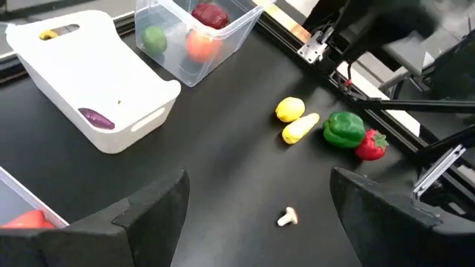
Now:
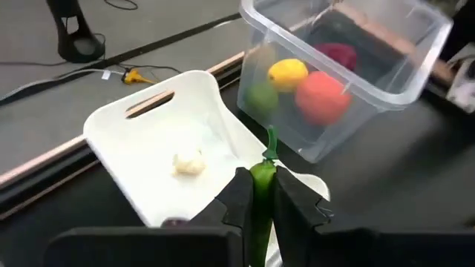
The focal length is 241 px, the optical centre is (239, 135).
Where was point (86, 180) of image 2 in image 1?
[9, 86]
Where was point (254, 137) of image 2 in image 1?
[140, 59]
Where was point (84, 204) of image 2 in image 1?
[10, 101]
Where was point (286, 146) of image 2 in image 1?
[173, 76]
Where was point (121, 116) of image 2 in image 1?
[38, 37]
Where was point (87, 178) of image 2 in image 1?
[9, 85]
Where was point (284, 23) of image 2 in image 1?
out of view
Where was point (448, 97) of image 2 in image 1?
[298, 52]
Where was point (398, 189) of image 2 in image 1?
[249, 105]
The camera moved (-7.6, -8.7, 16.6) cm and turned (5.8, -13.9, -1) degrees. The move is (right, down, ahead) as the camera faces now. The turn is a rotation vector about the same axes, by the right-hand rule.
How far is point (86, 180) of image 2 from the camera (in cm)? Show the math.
In image 1: (9, 86)
Lens distortion: small
Corrected for the turn = (9, 86) rotated by (-5.8, 13.9, 1) degrees = (104, 114)
Parallax in y = 114 - 180 = -66 px
Pixels from centre = 114 - 135 = -21 px
Depth = (focal length * move down - pixels from centre * move ahead) / parallax = (241 * (-8.7) - (-21) * 16.6) / (-66) = (-2096.7 - (-348.6)) / (-66) = -1748.1 / (-66) = 26.5 cm
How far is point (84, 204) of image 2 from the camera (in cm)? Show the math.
In image 1: (10, 101)
Lens distortion: small
Corrected for the turn = (10, 101) rotated by (-5.8, 13.9, 1) degrees = (104, 126)
Parallax in y = 126 - 204 = -78 px
Pixels from centre = 126 - 135 = -9 px
Depth = (focal length * move down - pixels from centre * move ahead) / parallax = (241 * (-8.7) - (-9) * 16.6) / (-78) = (-2096.7 - (-149.4)) / (-78) = -1947.3 / (-78) = 25.0 cm
